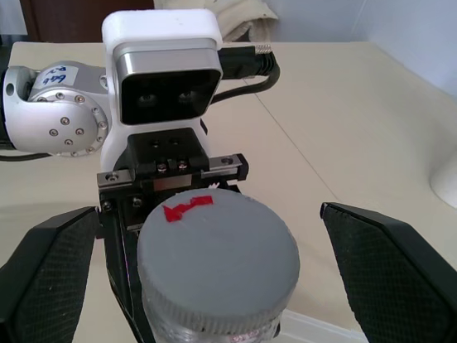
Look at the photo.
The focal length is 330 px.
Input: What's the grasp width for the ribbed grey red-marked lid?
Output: About 0.043 meters
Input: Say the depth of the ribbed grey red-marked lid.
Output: About 0.088 meters
